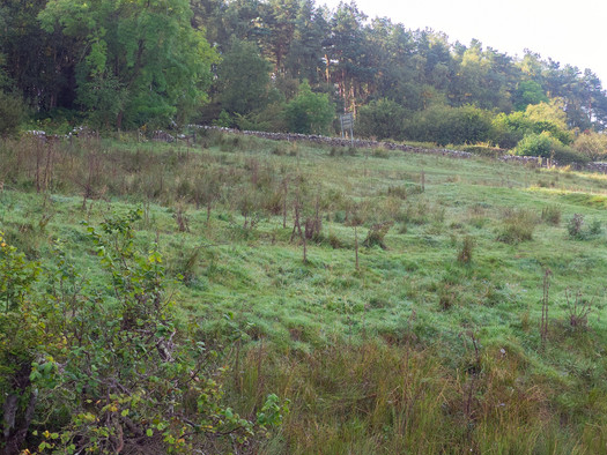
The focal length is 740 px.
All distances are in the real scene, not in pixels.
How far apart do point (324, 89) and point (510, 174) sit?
126ft

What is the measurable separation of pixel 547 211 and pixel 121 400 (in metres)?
21.4

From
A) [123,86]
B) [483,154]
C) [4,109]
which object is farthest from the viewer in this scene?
[483,154]

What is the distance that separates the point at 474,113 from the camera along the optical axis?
68859 mm

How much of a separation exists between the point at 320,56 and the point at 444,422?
68.4 m

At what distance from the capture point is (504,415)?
1087 cm

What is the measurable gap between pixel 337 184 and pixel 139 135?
509 inches

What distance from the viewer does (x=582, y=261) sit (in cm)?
1893

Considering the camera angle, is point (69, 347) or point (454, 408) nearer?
point (69, 347)

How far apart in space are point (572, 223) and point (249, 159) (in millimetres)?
15319

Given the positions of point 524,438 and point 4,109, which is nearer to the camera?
point 524,438

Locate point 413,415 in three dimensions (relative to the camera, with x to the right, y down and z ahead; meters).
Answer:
(1.50, 2.63, 10.52)

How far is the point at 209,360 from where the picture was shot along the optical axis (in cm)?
785

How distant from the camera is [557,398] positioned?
12038mm

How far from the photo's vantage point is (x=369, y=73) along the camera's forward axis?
77.8m

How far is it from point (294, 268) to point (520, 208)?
13559 mm

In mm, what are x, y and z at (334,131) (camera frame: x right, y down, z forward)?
(2337, -7843, 60749)

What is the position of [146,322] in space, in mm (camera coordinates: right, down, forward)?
(-1651, 993, 7539)

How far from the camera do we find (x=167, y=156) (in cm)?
3059

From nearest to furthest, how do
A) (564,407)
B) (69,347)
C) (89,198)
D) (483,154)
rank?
1. (69,347)
2. (564,407)
3. (89,198)
4. (483,154)

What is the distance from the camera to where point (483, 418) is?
10569mm

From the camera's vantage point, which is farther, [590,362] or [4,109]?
[4,109]

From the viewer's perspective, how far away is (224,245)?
16.6 meters
